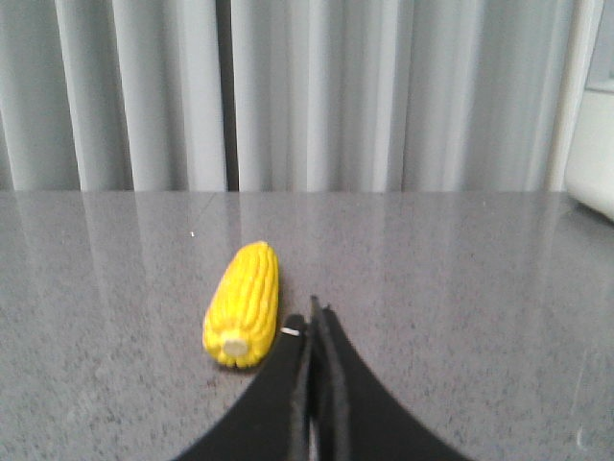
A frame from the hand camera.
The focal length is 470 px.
**Hey, is the corn within 10 centimetres of your fingertips right now? Return a boolean.**
false

